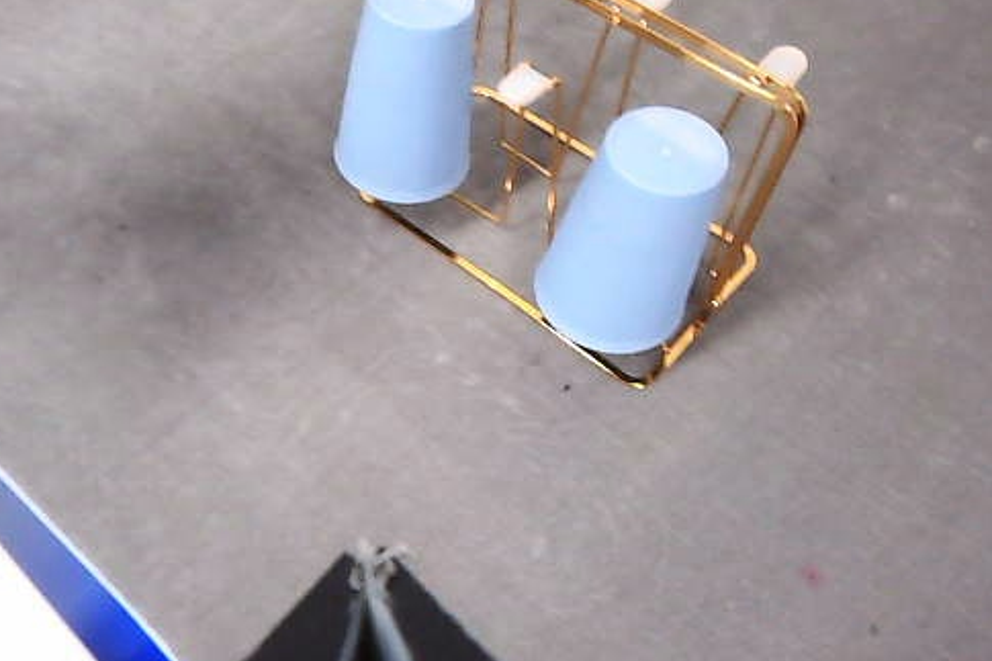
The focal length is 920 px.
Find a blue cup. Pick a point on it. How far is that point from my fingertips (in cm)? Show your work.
Where the fingertips would meet: at (375, 574), depth ≈ 13.4 cm
Blue cup: at (408, 107), depth ≈ 48.0 cm
Forward = object depth − fingertip depth = 48.0 − 13.4 = 34.6 cm
Right of the fingertips ≈ 1.7 cm
Down from the fingertips ≈ -17.6 cm
Total distance = √(forward² + right² + down²) = √(34.6² + 1.7² + (-17.6)²) = 38.9 cm
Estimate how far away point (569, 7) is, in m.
0.673
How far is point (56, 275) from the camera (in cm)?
57.1
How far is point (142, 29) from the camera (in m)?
0.675
